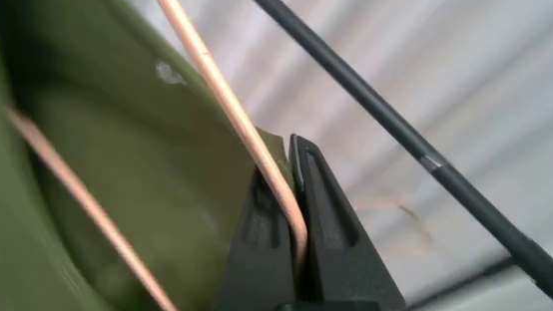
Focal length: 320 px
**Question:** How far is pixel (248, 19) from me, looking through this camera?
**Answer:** 114.8 cm

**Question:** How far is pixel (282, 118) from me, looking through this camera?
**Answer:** 120.1 cm

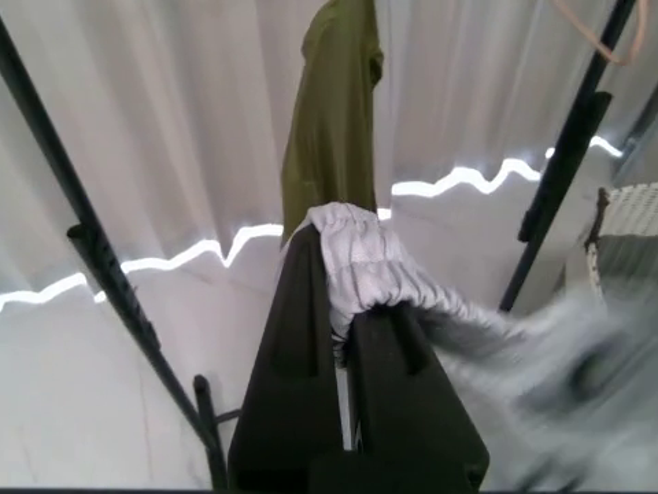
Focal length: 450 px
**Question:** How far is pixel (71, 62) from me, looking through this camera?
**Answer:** 95.1 cm

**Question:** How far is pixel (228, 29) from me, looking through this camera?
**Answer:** 104.2 cm

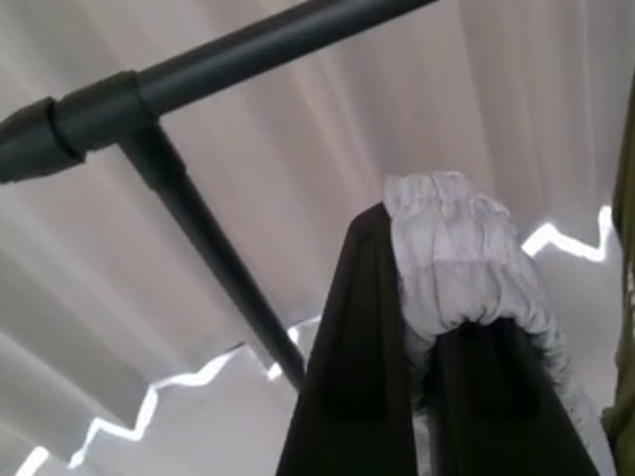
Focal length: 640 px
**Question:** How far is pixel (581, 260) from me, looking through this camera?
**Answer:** 144.9 cm

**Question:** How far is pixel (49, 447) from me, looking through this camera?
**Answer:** 152.4 cm

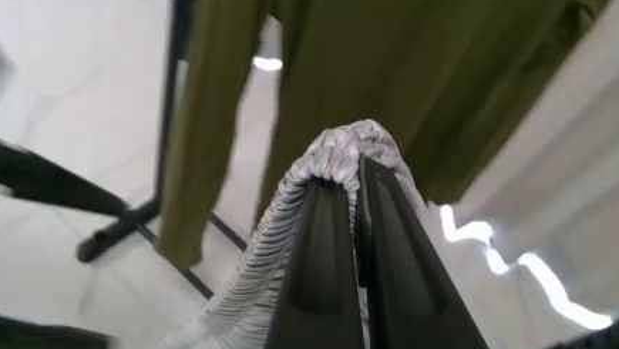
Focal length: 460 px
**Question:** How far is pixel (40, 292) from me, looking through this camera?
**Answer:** 90.8 cm

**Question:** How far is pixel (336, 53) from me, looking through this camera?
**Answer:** 49.6 cm

